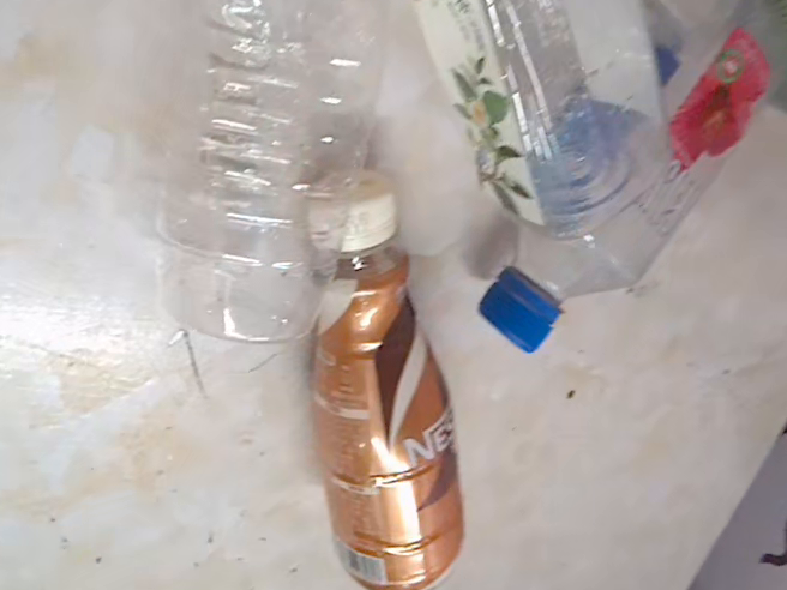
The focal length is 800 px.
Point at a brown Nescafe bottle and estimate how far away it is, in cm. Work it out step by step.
Pixel: (379, 390)
Edges: (313, 397), (442, 374)
Size in pixels = sqrt((442 - 313)^2 + (397 - 374)^2) = 131 px
True size ≈ 5.0 cm
Depth = focal length * true size / size in pixels = 800 * 5.0 / 131 = 30.5 cm
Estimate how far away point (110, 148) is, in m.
0.260
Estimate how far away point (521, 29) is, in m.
0.245
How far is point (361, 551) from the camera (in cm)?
32.8
